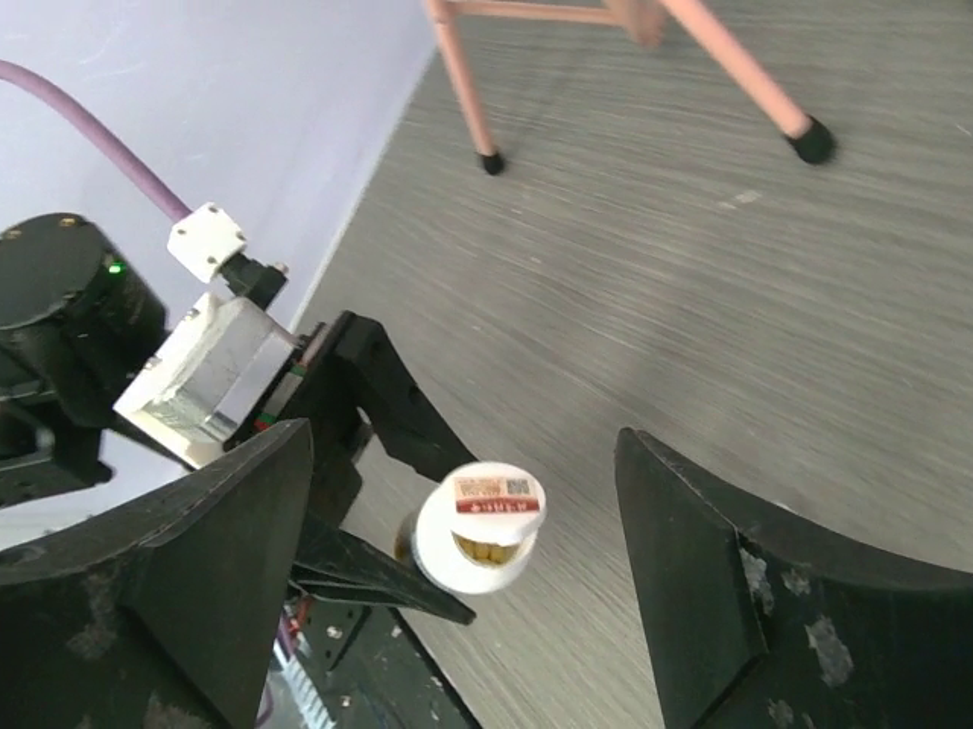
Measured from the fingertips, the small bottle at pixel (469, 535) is 9.9cm away.
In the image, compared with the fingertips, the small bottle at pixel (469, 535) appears lower.
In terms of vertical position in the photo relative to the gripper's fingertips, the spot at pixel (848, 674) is further down.
